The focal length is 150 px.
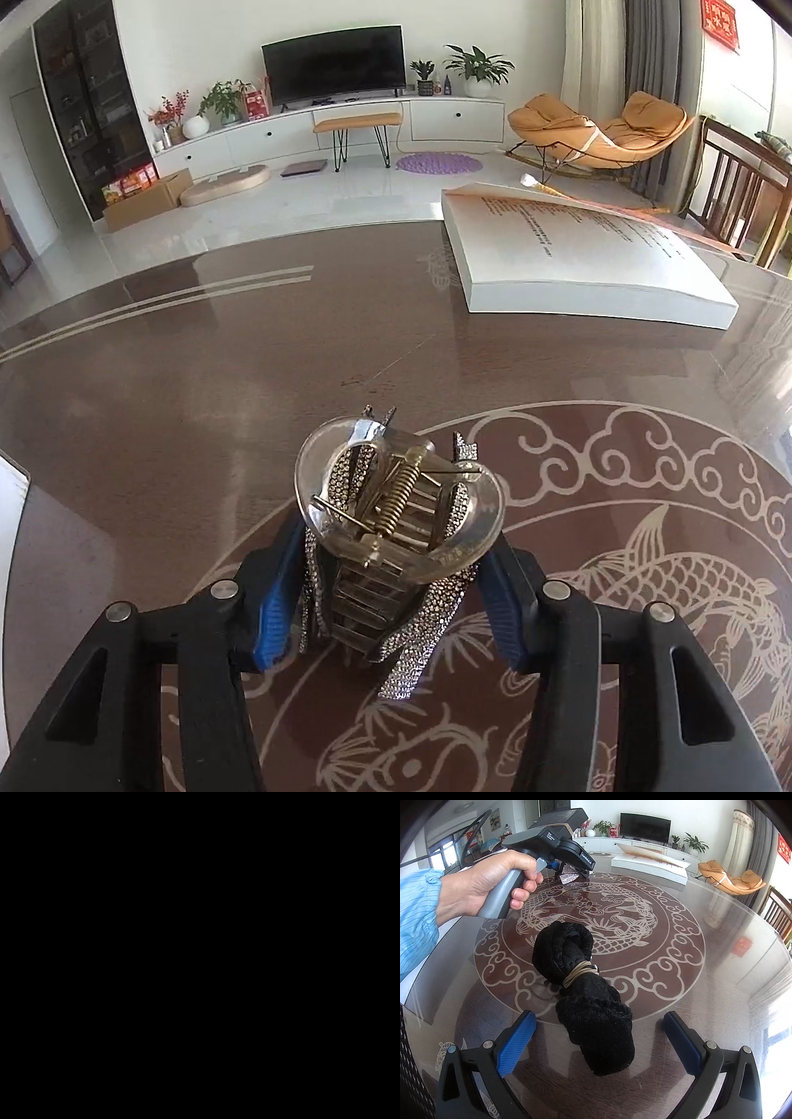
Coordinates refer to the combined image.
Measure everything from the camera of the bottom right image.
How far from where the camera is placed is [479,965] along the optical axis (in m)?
0.15

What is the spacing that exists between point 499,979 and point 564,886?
0.717 feet

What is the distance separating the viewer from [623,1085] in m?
0.09

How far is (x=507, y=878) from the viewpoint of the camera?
12.8 cm

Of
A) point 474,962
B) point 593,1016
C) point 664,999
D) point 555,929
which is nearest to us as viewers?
point 593,1016

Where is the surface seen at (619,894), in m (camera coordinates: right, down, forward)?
(0.038, -0.128, 0.237)

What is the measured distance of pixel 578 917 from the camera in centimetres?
19.5

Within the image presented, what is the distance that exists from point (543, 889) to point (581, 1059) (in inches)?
11.56

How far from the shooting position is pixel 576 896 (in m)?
0.23

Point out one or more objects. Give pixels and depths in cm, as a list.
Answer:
- sparkly ribbons [569,875]: 25.2 cm

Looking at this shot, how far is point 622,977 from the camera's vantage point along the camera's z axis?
13.9 centimetres

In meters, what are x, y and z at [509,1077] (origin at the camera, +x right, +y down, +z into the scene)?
(-0.073, 0.089, 0.083)

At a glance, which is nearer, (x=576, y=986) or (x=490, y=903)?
(x=576, y=986)

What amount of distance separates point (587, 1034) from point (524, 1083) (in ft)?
0.25

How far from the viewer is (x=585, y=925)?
0.18 metres

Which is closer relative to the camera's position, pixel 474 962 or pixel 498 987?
pixel 498 987

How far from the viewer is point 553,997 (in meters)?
0.13

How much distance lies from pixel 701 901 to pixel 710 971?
0.20m
